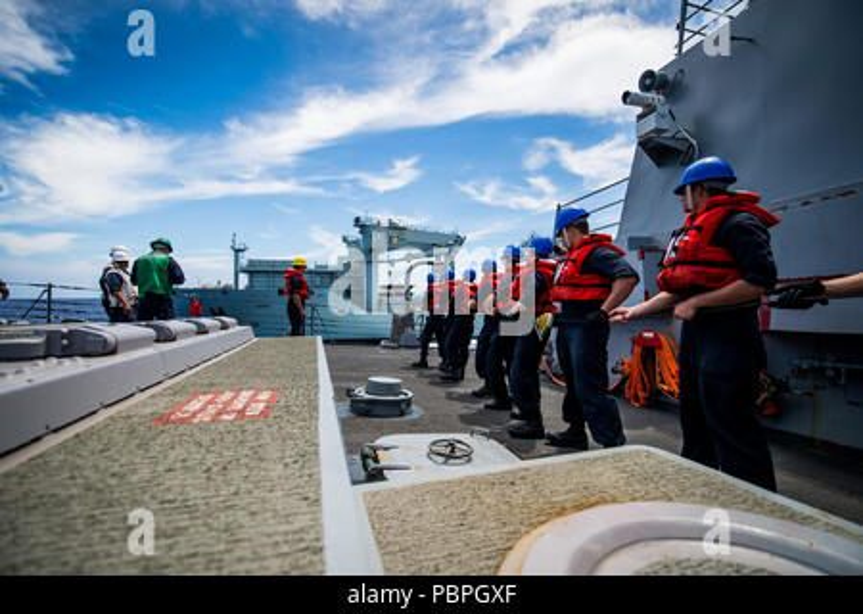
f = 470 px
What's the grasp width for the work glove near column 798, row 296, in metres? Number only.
0.10
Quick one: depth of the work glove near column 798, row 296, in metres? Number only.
2.13
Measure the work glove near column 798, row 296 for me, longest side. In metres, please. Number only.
0.25
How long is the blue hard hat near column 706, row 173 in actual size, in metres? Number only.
0.29
